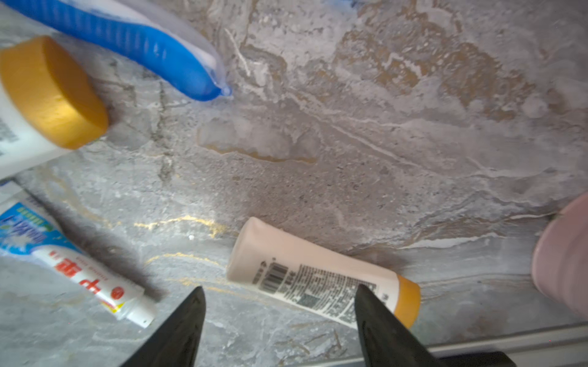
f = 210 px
How wide is the lid near (141, 315), for grasping purposes, in centimetres?
Answer:
1.6 centimetres.
What is the direct line distance between the blue label near (39, 230) and the lid near (141, 315)?
A. 14.8 centimetres
B. 7.2 centimetres
Answer:
B
